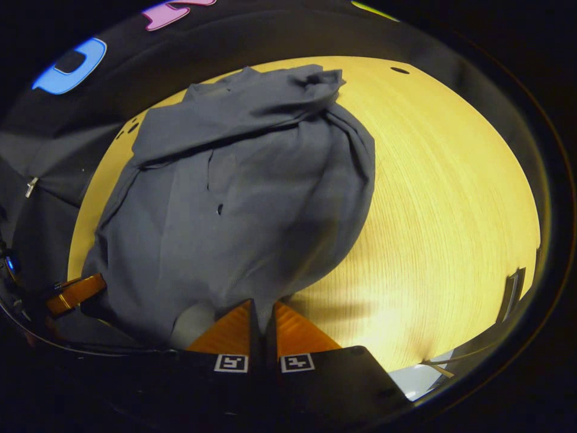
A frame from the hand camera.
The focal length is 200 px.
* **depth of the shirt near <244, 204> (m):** 0.190
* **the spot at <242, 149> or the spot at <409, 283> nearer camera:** spot at <409, 283>
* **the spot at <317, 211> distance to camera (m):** 0.172
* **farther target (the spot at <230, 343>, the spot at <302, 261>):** spot at <302, 261>
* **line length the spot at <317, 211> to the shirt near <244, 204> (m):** 0.073
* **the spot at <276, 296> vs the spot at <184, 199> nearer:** spot at <276, 296>
